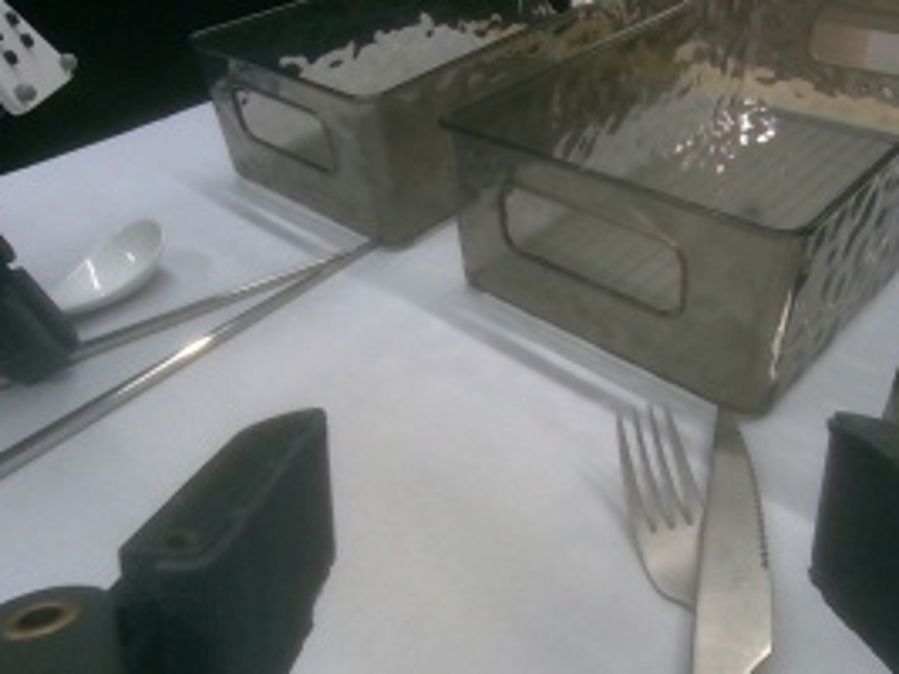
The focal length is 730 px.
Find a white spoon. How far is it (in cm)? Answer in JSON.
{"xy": [109, 278], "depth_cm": 36.1}
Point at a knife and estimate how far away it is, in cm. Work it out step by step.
Pixel: (732, 574)
Opposite edges: (698, 609), (768, 615)
Span in pixels = sqrt((768 - 698)^2 + (615 - 609)^2) = 70 px
Actual span: about 1.9 cm
Depth = focal length * actual span / span in pixels = 730 * 1.9 / 70 = 19.8 cm
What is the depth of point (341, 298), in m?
0.339
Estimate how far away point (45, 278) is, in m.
0.371
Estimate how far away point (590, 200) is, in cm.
25.0
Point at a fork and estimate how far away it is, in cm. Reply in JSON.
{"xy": [658, 483], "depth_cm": 24.6}
